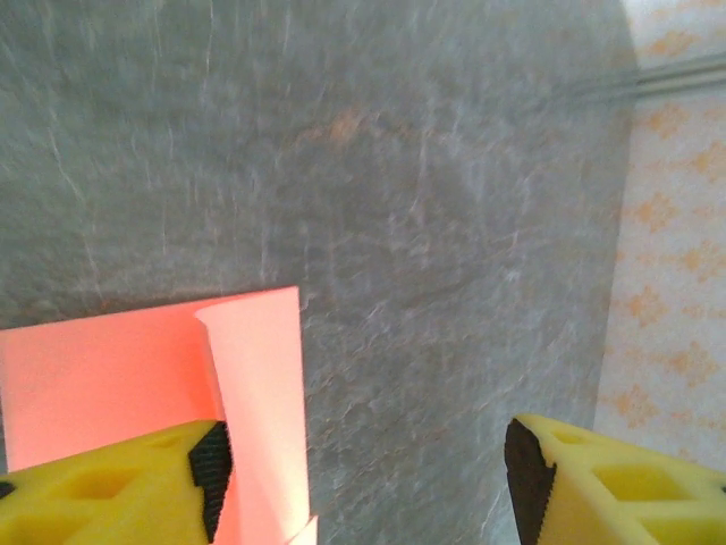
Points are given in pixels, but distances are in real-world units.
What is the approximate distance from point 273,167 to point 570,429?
0.127m

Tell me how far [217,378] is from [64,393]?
0.043 m

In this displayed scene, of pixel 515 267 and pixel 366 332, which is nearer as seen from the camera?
pixel 366 332

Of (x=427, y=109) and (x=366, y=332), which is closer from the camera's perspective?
(x=366, y=332)

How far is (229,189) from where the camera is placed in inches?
5.90

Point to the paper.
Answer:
[126,362]

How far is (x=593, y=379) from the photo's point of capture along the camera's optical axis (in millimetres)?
571

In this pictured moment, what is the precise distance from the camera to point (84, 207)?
11.7cm

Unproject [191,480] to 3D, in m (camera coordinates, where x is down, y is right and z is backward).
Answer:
(0.037, -0.030, -0.079)

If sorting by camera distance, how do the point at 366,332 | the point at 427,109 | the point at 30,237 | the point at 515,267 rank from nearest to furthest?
the point at 30,237
the point at 366,332
the point at 427,109
the point at 515,267

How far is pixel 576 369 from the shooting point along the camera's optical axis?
50.5cm

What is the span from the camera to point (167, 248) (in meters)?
0.135

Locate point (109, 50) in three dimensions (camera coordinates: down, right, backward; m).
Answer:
(-0.060, -0.067, -0.119)

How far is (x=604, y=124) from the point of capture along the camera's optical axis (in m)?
0.511

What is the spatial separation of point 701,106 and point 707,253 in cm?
21.9

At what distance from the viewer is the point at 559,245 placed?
1.374 ft

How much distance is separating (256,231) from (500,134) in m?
0.213

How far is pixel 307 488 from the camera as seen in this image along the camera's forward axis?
0.190 m
